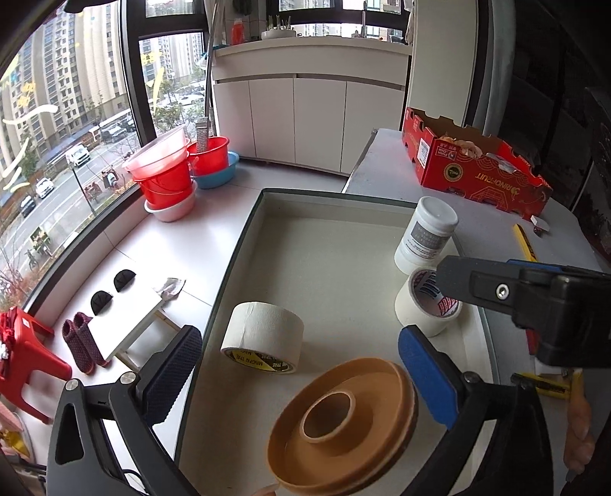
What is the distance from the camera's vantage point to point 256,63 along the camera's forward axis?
0.935 m

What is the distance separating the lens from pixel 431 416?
122mm

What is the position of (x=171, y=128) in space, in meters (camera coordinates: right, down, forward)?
(-0.801, -0.824, 1.133)

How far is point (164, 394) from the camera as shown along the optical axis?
67 mm

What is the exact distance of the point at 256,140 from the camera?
1.337m

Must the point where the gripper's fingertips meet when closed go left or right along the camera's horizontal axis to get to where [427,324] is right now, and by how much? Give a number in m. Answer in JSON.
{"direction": "right", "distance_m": 0.094}

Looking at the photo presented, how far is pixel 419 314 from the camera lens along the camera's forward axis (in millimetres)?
151

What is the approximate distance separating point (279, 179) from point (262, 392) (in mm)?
1369

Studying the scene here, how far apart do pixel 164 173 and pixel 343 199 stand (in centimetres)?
104.0

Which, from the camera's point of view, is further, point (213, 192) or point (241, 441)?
point (213, 192)

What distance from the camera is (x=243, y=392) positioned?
139 millimetres

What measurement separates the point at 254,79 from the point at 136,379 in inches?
56.81

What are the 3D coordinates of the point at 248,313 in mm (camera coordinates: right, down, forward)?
(-29, 30, 130)

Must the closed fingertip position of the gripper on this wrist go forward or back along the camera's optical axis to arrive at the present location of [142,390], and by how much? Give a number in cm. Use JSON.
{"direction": "back", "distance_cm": 7.3}

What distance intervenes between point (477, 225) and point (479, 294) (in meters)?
0.288

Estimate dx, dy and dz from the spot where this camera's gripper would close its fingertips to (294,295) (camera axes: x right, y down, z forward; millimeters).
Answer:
(-4, -6, 63)

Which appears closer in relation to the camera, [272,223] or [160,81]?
[272,223]

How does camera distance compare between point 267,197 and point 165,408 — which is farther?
point 267,197

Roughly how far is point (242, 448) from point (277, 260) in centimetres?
16.3

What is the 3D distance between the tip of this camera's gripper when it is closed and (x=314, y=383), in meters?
0.044

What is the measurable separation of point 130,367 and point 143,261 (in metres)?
0.561

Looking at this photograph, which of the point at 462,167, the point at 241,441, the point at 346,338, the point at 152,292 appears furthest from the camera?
the point at 152,292

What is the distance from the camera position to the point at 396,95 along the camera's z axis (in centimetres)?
82.3

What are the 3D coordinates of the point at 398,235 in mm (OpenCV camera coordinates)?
(111, -28, 247)

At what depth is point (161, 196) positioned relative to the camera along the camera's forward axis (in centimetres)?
100.7

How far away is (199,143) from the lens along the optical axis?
1.190 m

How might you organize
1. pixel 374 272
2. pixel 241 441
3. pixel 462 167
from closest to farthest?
pixel 241 441, pixel 374 272, pixel 462 167
